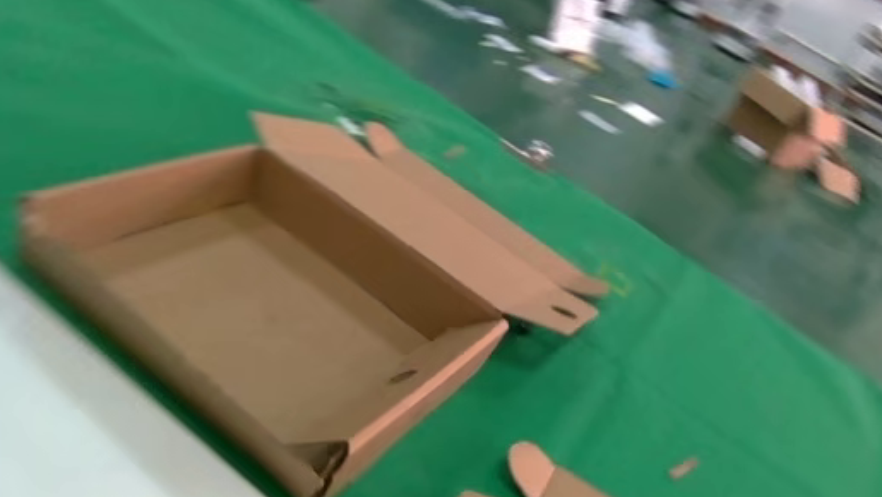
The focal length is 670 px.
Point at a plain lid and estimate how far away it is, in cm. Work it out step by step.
Location: (315, 148)
Edge pixels: (272, 115), (576, 329)
Size in pixels = sqrt((576 - 272)**2 + (329 - 115)**2) = 372 px
True size ~ 31.7 cm
Depth = focal length * true size / size in pixels = 670 * 31.7 / 372 = 57.1 cm
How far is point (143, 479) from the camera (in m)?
0.323
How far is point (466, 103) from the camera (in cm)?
291.2
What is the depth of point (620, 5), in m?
5.237
